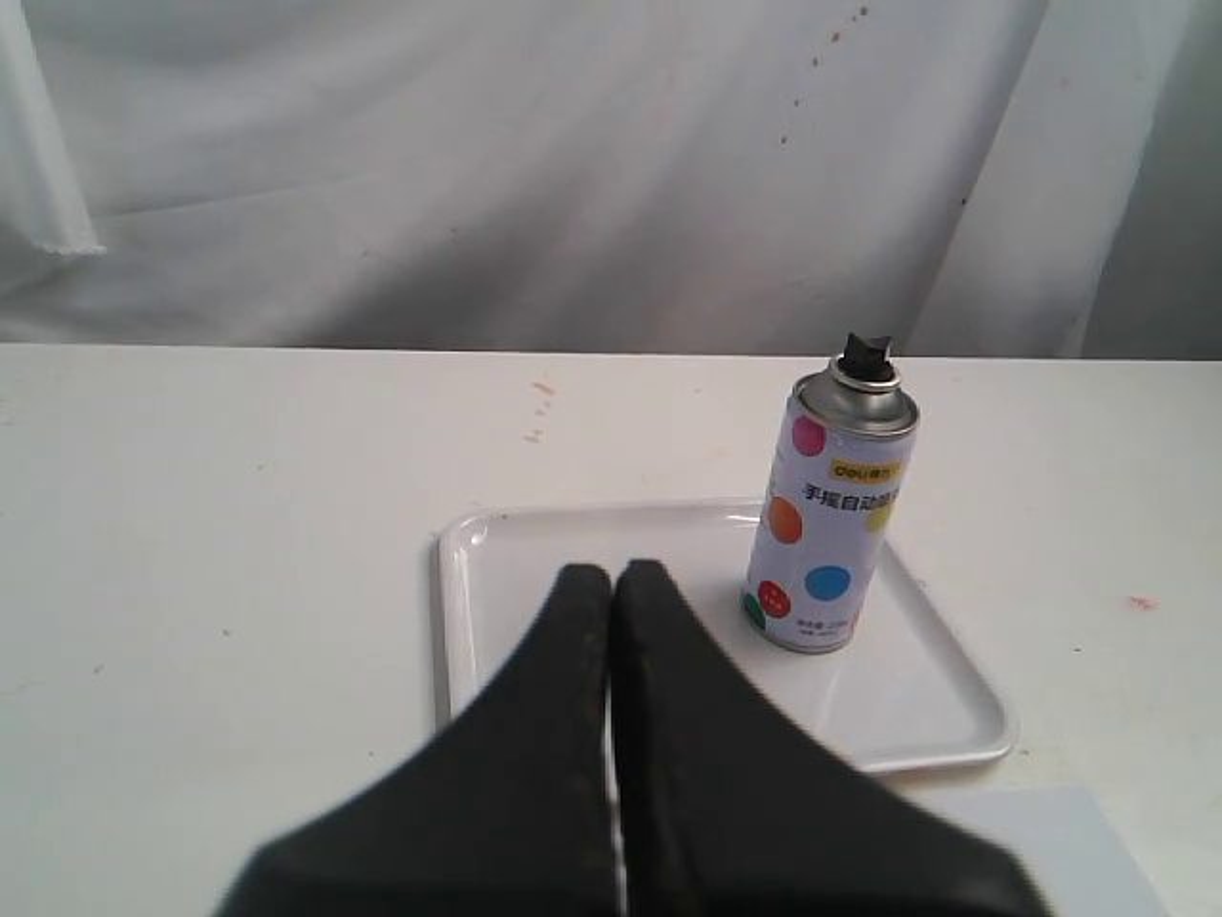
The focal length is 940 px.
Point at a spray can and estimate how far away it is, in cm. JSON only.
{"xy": [846, 438], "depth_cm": 42.4}
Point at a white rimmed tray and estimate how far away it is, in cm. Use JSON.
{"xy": [902, 702], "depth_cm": 46.4}
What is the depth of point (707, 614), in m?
0.503
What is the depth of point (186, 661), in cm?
44.0
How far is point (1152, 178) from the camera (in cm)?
88.7
